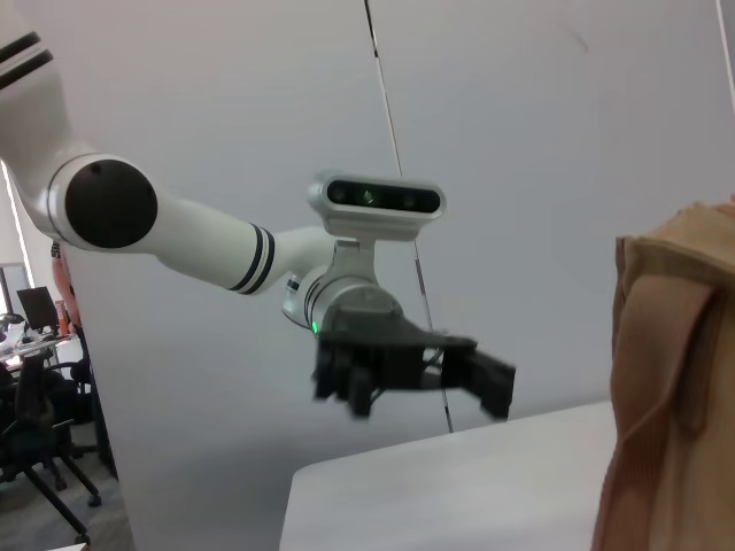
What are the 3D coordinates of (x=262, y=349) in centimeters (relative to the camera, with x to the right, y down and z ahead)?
(-13.7, 8.8, 84.3)

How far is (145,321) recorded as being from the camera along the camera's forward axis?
832 mm

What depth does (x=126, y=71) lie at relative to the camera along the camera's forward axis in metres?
0.808

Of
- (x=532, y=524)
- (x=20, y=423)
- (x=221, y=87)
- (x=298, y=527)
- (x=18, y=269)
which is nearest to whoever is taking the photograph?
(x=532, y=524)

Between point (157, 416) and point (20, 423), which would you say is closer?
point (157, 416)

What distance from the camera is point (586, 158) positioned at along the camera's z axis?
0.846 metres

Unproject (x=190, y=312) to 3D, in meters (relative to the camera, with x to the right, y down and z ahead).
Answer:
(-0.222, 0.043, 0.835)

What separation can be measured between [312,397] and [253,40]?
1.410 feet

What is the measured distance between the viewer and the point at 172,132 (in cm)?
81.5

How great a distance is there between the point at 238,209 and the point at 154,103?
153mm

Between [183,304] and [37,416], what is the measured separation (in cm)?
257.3

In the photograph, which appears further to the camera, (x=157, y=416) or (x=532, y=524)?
(x=157, y=416)

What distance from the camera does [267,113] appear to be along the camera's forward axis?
2.691 ft

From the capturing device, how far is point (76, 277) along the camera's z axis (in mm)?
824

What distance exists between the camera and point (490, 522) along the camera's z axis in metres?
0.579

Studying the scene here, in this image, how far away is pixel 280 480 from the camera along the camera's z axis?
0.855m

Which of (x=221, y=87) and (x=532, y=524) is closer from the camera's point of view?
(x=532, y=524)

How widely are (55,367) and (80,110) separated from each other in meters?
3.248

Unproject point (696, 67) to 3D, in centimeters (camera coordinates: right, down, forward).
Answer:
(38.7, -25.3, 84.6)

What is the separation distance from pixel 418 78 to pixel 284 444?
1.545ft

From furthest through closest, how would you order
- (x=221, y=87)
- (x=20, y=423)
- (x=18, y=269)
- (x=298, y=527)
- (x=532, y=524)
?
(x=18, y=269) > (x=20, y=423) > (x=221, y=87) > (x=298, y=527) > (x=532, y=524)

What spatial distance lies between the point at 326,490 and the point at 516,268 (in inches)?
13.62

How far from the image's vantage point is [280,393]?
848mm
